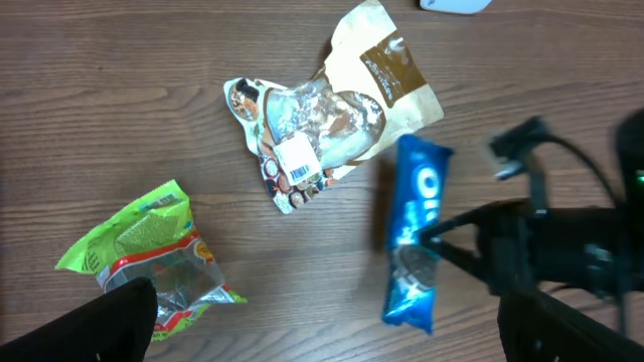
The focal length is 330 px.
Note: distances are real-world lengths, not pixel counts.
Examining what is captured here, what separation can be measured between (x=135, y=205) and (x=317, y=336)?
0.245 metres

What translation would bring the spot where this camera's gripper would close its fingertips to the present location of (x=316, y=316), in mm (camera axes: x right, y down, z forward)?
(-7, 124, 287)

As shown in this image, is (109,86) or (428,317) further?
(109,86)

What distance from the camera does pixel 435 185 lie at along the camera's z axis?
1.060 feet

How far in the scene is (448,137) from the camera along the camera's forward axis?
417mm

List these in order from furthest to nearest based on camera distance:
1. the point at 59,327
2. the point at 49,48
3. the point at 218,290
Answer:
the point at 49,48
the point at 218,290
the point at 59,327

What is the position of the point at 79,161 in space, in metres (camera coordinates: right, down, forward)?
(-0.264, -0.022, 0.351)

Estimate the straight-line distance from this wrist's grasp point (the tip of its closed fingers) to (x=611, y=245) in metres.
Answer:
0.228

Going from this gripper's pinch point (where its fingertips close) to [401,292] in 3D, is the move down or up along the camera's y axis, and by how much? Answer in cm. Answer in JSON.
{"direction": "down", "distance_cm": 6.8}

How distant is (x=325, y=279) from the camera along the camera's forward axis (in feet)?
1.265

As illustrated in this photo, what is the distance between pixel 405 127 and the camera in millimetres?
392

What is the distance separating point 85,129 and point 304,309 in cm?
31.6

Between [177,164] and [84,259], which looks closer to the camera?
[84,259]

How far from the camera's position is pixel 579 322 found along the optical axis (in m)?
0.064

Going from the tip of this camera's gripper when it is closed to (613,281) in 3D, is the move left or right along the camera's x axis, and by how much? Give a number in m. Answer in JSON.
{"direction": "right", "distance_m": 0.195}

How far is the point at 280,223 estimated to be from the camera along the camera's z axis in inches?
14.97

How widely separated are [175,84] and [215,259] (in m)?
0.204

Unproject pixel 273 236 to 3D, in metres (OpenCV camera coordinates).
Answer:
(-0.058, 0.063, 0.378)

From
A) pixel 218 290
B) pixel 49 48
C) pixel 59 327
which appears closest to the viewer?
pixel 59 327

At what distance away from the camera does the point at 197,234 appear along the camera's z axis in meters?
0.353

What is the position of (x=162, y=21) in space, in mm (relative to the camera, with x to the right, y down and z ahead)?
(-185, -184, 371)

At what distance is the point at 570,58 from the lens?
1.478ft

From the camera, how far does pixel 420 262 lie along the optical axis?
31.0 centimetres

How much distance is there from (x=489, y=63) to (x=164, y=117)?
1.357ft

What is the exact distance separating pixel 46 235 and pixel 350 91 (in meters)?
0.360
